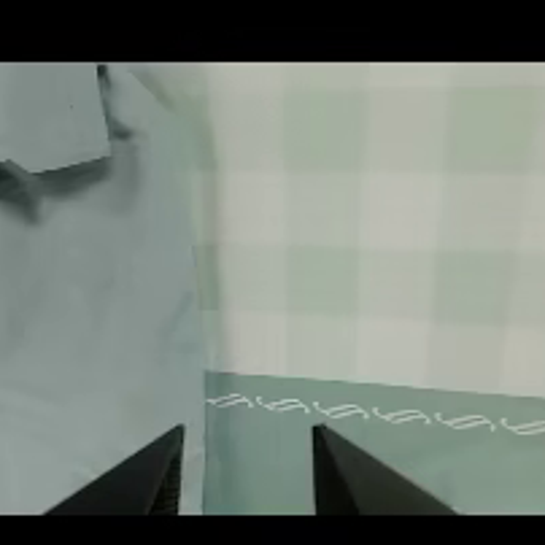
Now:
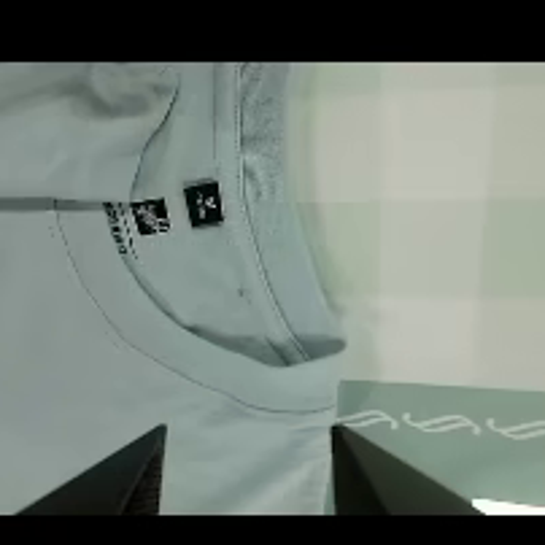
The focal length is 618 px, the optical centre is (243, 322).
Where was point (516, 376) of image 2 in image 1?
[457, 376]
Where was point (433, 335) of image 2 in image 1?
[395, 344]
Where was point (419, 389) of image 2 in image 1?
[384, 385]
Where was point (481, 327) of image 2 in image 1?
[431, 339]
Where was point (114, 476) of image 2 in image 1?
on the gripper
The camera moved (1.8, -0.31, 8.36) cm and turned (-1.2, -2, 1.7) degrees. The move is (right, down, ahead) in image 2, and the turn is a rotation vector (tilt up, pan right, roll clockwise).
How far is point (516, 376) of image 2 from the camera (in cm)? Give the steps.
In image 1: (457, 376)
Lens distortion: small
Corrected for the turn = (457, 376) rotated by (1.2, 2, -1.7) degrees = (482, 357)
Disparity in x = 482 − 516 = -34 px
Pixels from centre = 482 − 243 = 239 px
Depth = (focal length × move right − pixels from centre × move ahead) ÷ disparity = (618 × 1.8 − 239 × 8.36) ÷ (-34) = (1112.4 − 1998.04) ÷ (-34) = -885.64 ÷ (-34) = 26.0 cm
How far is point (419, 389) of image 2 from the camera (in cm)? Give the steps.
In image 1: (384, 385)
Lens distortion: small
Corrected for the turn = (384, 385) rotated by (1.2, 2, -1.7) degrees = (408, 368)
Disparity in y = 368 − 389 = -21 px
Pixels from centre = 368 − 322 = 46 px
Depth = (focal length × move down − pixels from centre × move ahead) ÷ disparity = (618 × (-0.31) − 46 × 8.36) ÷ (-21) = (-191.58 − 384.56) ÷ (-21) = -576.14 ÷ (-21) = 27.4 cm
